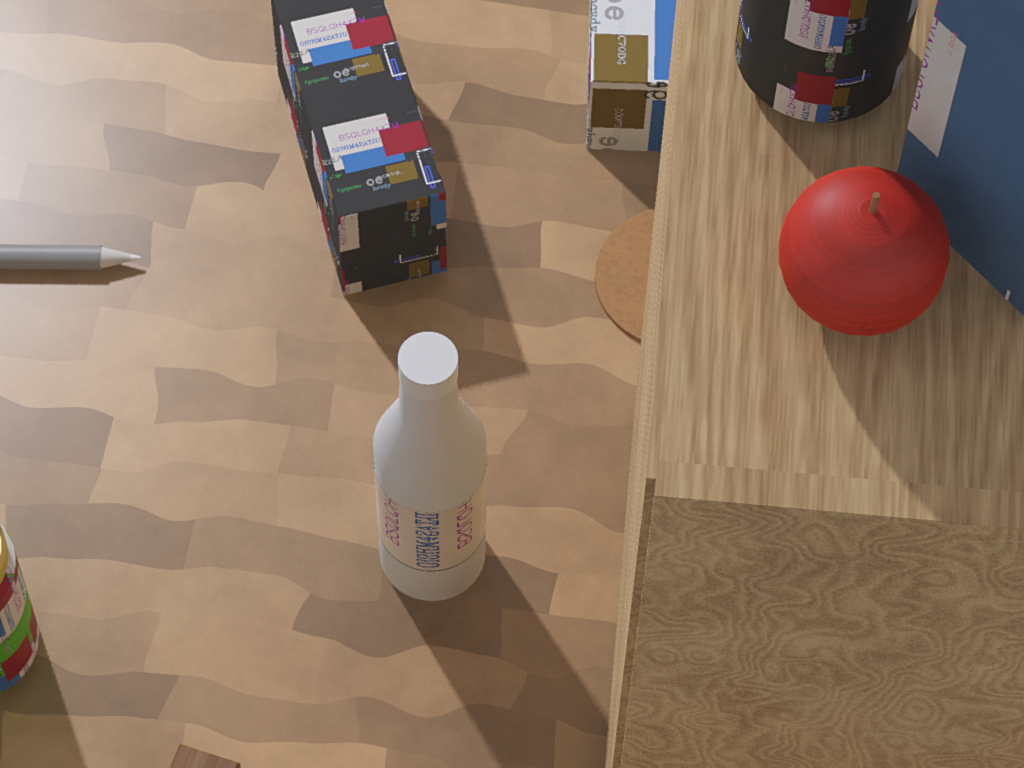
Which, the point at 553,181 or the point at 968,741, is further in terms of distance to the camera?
the point at 553,181

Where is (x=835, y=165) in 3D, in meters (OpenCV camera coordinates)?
(0.121, -0.082, 1.134)

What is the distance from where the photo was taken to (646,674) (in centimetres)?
121.0

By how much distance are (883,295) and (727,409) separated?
0.07m

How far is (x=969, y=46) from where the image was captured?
3.354ft

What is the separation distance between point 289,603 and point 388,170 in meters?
0.25

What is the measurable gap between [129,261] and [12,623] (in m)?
0.27

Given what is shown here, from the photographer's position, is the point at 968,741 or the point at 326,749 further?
the point at 326,749

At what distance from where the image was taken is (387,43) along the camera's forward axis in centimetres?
177.7

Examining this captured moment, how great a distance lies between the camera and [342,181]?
1732mm

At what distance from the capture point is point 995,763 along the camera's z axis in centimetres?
125.9

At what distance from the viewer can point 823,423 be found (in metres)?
1.08

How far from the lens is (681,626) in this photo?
3.823ft

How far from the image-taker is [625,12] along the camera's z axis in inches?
71.17

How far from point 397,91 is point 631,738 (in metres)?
0.60

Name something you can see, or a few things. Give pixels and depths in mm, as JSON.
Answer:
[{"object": "bottle", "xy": [430, 476], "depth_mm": 1576}]

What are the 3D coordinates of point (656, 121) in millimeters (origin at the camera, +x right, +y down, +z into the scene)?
(87, -158, 1820)

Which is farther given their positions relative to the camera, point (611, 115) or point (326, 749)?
point (611, 115)
